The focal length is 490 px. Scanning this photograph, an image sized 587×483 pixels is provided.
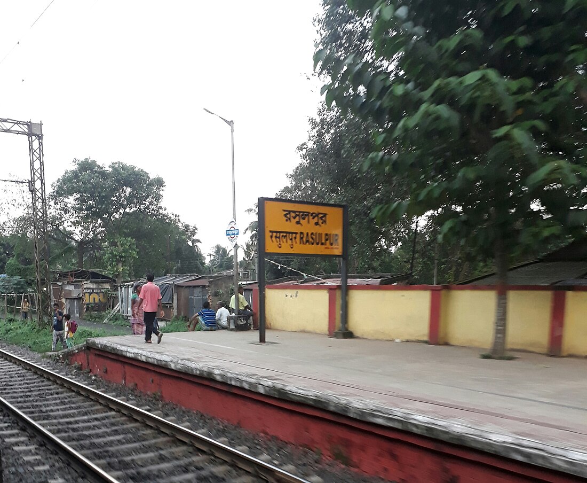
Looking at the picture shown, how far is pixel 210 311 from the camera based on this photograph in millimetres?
14711

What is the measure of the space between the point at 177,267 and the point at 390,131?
45.3m

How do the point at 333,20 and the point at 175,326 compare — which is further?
the point at 175,326

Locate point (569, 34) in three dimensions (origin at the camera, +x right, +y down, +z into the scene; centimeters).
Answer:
(358, -268, 634)

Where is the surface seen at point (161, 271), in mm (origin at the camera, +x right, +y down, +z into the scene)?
(-11344, 2554, 42219)

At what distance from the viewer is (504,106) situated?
5664 millimetres

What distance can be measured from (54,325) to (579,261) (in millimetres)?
14104

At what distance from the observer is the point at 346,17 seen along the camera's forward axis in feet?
34.1

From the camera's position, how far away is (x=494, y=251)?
7680 mm

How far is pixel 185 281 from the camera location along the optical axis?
980 inches

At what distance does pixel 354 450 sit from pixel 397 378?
1.68 m

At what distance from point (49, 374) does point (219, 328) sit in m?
4.87

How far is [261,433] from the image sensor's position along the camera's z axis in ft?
20.0

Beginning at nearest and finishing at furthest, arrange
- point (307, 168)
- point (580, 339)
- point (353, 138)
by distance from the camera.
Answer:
point (580, 339)
point (353, 138)
point (307, 168)

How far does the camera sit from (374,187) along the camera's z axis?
46.8 feet

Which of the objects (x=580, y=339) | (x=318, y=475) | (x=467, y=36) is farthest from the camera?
(x=580, y=339)

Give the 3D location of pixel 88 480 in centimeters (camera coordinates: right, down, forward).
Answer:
(-207, 242, 496)

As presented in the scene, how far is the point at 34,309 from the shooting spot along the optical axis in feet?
81.1

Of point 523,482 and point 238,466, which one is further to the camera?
point 238,466

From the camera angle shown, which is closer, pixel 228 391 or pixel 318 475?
pixel 318 475

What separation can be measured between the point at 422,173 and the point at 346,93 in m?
1.80

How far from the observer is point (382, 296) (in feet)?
35.4

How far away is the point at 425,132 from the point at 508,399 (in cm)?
337
